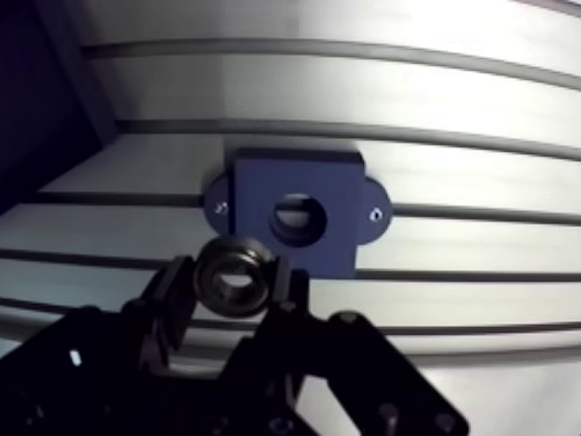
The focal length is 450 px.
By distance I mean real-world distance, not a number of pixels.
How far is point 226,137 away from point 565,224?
250 mm

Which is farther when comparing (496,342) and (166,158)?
(496,342)

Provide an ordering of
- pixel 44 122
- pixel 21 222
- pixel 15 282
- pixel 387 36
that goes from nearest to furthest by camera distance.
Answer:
pixel 387 36 < pixel 44 122 < pixel 21 222 < pixel 15 282

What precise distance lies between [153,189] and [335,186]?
0.120 meters

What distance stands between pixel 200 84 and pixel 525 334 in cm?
31.6

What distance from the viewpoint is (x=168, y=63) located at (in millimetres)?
251

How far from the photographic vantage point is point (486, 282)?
1.004ft

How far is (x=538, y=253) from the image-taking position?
29.4cm

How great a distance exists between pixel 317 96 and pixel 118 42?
0.128 metres

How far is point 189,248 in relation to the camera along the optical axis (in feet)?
0.989

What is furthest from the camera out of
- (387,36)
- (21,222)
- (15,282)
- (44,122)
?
(15,282)

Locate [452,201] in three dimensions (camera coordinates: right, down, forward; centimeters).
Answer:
(10.7, -1.1, 28.0)

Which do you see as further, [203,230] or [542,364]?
[542,364]

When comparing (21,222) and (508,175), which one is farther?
(21,222)

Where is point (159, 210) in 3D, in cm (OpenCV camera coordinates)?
(-8.8, -0.5, 29.1)

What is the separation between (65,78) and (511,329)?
38.2 centimetres

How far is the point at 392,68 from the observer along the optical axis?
0.814 ft

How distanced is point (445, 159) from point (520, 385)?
0.222 metres

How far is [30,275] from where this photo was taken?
31.7 centimetres

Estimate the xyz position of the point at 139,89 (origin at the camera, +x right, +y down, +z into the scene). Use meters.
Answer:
(-0.094, -0.080, 0.258)

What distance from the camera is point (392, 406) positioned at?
0.299 feet

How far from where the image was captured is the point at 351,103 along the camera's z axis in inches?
10.14

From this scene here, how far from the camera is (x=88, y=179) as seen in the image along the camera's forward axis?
0.929 feet
